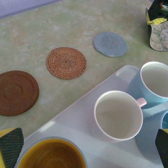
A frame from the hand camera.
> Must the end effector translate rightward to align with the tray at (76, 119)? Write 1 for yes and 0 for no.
0
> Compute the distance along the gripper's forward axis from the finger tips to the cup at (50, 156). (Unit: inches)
3.5 in forward.
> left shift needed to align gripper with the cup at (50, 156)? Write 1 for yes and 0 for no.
1
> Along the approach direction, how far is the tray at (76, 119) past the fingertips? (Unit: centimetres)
It's 15.8 cm.
